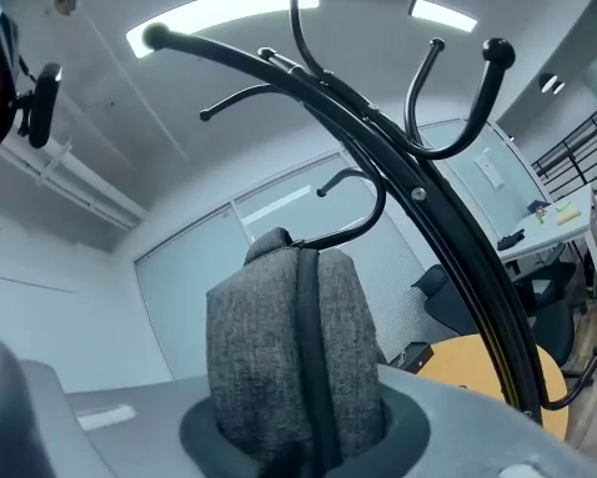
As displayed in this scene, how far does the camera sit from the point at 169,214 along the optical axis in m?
1.55

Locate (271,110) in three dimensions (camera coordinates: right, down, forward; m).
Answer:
(-0.293, -1.368, 1.831)

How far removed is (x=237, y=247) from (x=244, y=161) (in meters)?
0.84

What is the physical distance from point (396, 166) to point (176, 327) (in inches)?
65.71

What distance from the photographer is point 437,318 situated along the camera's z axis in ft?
2.91

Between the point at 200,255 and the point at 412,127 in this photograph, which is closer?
the point at 412,127

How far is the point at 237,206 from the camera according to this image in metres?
1.55

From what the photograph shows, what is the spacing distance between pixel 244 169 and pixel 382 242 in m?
1.36

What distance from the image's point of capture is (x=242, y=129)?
179.0cm

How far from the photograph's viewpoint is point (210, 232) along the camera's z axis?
1486 mm

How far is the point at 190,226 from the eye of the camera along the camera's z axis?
1.51 metres

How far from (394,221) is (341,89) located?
1.46 meters

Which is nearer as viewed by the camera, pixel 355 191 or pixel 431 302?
pixel 431 302

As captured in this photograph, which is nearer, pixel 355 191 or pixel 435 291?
pixel 435 291

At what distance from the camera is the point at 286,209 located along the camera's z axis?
4.995 ft

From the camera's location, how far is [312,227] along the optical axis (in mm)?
1454

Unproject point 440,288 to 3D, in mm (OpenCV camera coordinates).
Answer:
(966, 320, 1056)
